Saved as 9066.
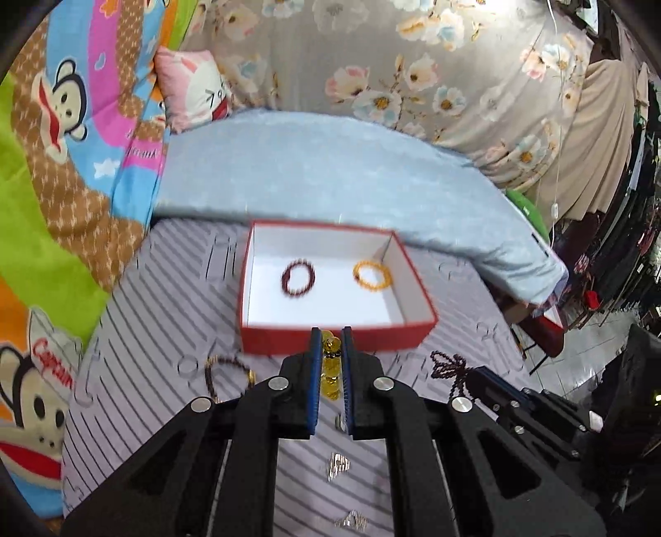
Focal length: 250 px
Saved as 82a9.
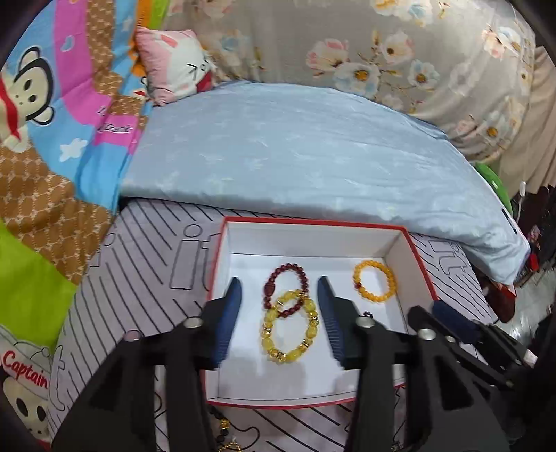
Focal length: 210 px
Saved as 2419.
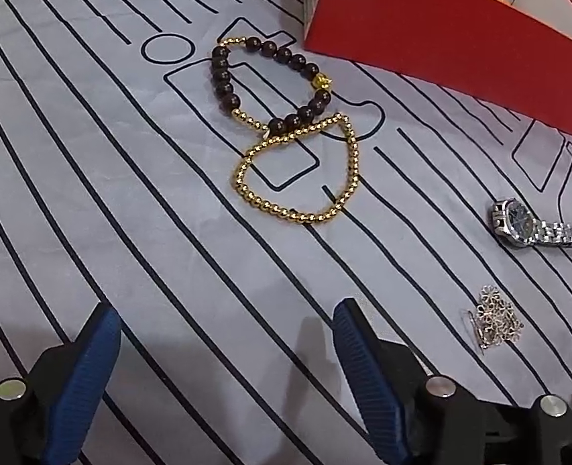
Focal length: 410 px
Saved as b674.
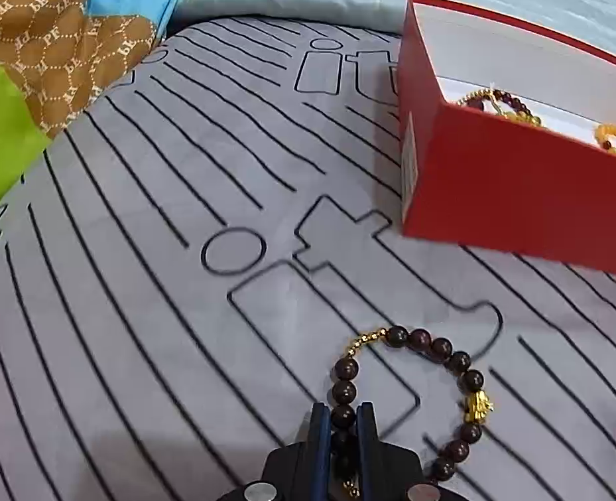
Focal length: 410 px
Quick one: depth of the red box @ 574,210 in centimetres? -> Approx. 14.0 cm
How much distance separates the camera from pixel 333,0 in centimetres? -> Approx. 31.9 cm
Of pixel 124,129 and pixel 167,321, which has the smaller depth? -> Pixel 167,321
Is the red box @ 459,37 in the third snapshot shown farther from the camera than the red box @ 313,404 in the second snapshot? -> Yes
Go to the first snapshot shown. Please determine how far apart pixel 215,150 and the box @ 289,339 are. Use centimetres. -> Approx. 58.3 cm
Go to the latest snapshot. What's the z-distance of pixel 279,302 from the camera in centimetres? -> Approx. 14.9 cm
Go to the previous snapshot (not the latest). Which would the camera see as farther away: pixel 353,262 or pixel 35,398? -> Pixel 353,262
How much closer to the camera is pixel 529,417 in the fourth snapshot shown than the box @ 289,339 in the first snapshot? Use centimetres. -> 13.3 cm
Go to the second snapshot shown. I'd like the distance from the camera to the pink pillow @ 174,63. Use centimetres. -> Approx. 52.7 cm
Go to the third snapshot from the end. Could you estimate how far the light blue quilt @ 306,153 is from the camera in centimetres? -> Approx. 40.8 cm
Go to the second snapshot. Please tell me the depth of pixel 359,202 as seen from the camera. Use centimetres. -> Approx. 31.8 cm
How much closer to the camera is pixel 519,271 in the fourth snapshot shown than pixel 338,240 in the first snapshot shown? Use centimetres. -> 23.9 cm
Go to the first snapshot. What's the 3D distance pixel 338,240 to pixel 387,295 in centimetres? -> Approx. 11.6 cm
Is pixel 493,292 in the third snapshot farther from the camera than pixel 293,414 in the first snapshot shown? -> Yes
